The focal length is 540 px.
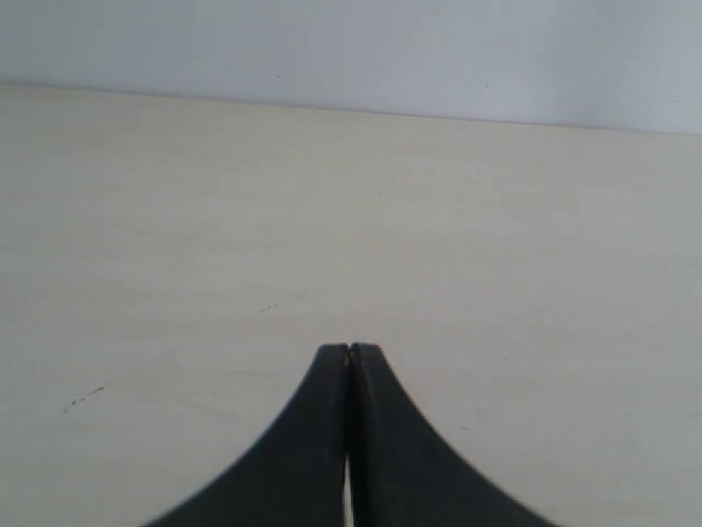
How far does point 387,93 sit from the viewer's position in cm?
64.6

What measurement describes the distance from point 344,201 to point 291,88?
0.205m

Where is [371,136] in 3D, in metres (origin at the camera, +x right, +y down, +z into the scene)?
(0.025, -0.117, 0.617)

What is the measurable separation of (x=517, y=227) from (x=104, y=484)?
0.375 metres

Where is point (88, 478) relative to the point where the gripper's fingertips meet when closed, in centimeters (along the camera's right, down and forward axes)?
(-13.2, 8.8, 15.3)

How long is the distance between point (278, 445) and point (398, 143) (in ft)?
1.816

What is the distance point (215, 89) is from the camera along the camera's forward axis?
2.060ft

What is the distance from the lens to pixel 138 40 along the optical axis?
23.06 inches

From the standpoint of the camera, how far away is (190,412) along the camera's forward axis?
30.8 centimetres

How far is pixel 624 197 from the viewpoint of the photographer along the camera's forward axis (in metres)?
0.557

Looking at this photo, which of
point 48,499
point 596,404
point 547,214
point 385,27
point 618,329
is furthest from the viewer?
point 385,27

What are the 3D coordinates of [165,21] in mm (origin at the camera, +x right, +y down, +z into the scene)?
(-195, -230, 576)

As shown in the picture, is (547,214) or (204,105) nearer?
(547,214)

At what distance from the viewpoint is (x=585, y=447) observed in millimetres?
311

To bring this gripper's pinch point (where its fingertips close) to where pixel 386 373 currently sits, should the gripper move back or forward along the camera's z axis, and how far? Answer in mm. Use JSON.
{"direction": "back", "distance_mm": 21}

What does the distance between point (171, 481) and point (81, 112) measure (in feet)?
1.502

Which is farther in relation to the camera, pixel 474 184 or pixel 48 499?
pixel 474 184

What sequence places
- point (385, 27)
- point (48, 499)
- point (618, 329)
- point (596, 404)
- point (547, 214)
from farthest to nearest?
1. point (385, 27)
2. point (547, 214)
3. point (618, 329)
4. point (596, 404)
5. point (48, 499)

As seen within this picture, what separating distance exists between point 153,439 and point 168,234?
0.185 m

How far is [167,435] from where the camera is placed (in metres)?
0.295

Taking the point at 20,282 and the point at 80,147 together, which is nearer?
the point at 20,282

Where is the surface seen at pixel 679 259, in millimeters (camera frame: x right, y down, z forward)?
(286, 18, 472)

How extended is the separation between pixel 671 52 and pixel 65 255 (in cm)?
67.6

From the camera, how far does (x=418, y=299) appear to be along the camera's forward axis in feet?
1.314

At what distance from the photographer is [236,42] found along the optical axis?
0.596 meters

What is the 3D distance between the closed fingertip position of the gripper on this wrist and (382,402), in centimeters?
3.0

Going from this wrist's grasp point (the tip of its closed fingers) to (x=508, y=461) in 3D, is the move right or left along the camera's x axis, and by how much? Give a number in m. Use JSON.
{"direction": "right", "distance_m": 0.086}
